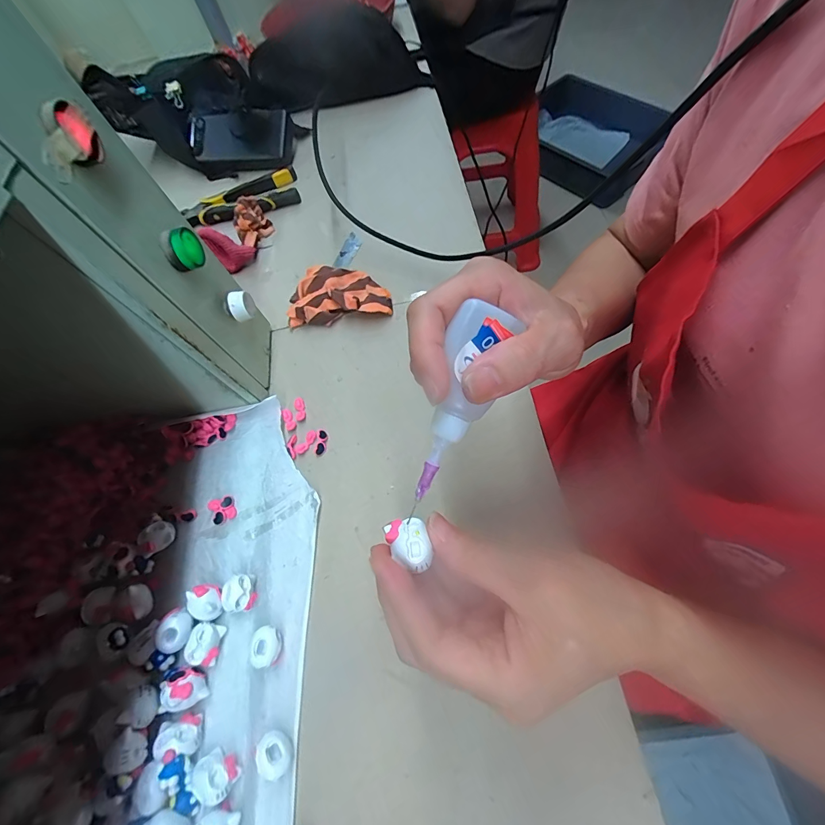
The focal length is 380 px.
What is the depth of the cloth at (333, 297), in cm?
42.1
